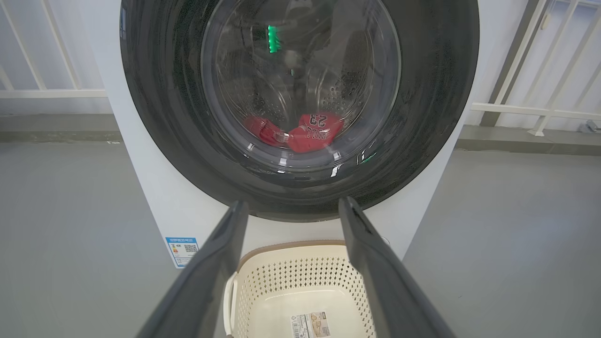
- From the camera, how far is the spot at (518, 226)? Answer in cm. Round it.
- About 73 cm.
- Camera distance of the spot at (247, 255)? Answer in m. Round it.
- Around 0.45 m.
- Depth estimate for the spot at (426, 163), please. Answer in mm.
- It's about 369 mm away.
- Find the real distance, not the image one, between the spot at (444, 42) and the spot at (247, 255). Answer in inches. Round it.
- I get 19 in.
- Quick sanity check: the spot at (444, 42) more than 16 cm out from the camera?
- Yes
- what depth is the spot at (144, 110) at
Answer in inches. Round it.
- Approximately 12 in.
